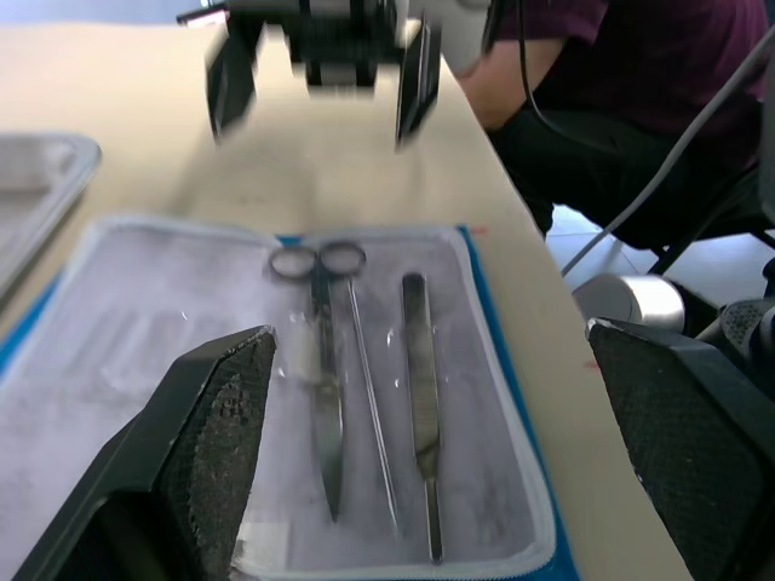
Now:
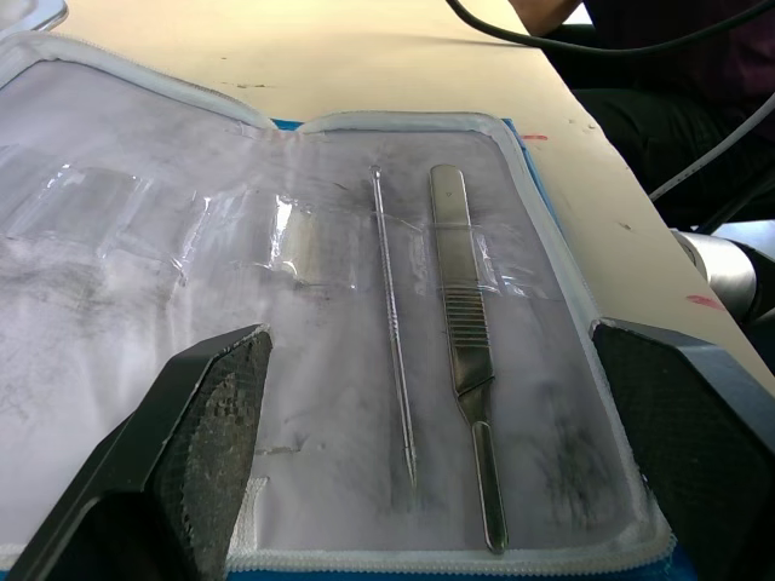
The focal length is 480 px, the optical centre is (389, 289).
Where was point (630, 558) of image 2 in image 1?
[524, 563]
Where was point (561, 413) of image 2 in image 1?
[487, 467]
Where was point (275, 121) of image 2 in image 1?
[281, 240]
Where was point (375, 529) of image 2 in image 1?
[361, 554]
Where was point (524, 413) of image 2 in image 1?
[462, 468]
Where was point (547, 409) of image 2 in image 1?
[478, 465]
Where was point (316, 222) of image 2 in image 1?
[317, 331]
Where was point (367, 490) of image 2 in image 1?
[356, 529]
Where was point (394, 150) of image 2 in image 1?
[374, 262]
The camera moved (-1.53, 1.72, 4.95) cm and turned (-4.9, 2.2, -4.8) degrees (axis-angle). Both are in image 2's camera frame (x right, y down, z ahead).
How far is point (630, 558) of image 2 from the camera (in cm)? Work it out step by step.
Match in image 1: (524, 563)
Lens distortion: small
With the camera's turn undone = (524, 563) rotated by (4.9, -2.2, 4.8) degrees = (478, 518)
Shift in x = 478 - 630 = -152 px
Pixels from centre = 478 - 389 = 89 px
Depth = (focal length · move right - pixels from centre · move ahead) / shift = (480 · (-1.53) - 89 · 4.95) / (-152) = (-734.4 - 440.55) / (-152) = -1174.95 / (-152) = 7.7 cm
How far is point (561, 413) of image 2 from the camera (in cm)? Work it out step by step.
Match in image 1: (487, 467)
Lens distortion: small
With the camera's turn undone = (487, 467) rotated by (4.9, -2.2, 4.8) degrees = (453, 427)
Shift in x = 453 - 561 = -108 px
Pixels from centre = 453 - 389 = 64 px
Depth = (focal length · move right - pixels from centre · move ahead) / shift = (480 · (-1.53) - 64 · 4.95) / (-108) = (-734.4 - 316.8) / (-108) = -1051.2 / (-108) = 9.7 cm
